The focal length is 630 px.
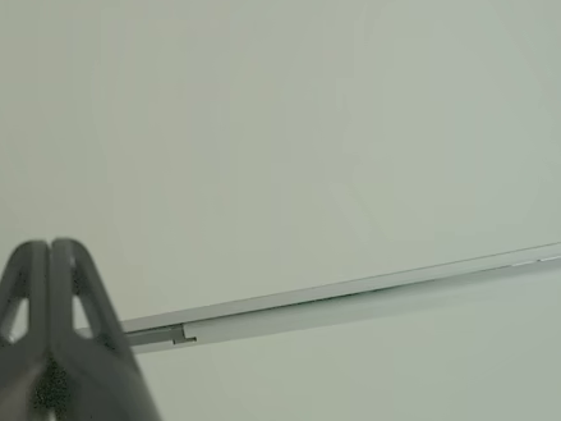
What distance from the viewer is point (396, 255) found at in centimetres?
88.2

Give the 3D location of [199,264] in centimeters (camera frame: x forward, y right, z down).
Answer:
(82.6, -10.1, 7.0)

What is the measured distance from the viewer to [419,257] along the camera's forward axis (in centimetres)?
89.2

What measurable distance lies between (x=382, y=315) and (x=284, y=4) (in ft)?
1.521

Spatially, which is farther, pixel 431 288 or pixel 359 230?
pixel 431 288

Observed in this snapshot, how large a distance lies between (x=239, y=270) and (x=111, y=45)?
34.9 centimetres

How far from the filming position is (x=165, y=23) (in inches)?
25.15

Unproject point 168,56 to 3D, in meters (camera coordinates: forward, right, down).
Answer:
(0.660, -0.114, -0.163)

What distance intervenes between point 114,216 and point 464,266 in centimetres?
45.7

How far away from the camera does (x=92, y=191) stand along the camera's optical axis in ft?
2.392

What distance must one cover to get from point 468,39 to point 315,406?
572 mm

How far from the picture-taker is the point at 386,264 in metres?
0.887

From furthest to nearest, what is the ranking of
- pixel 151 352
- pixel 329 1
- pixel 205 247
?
pixel 151 352
pixel 205 247
pixel 329 1

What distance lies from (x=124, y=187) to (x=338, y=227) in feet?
0.888

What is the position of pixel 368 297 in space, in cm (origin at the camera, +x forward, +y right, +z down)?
(92.6, 11.3, 11.8)

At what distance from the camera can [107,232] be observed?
76.6cm

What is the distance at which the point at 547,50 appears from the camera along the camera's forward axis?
0.761m

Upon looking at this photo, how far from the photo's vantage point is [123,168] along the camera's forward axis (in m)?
0.721

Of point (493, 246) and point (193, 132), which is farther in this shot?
point (493, 246)

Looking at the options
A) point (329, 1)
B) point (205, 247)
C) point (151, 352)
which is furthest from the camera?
point (151, 352)

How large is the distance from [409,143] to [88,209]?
0.376m

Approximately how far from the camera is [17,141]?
0.669 metres
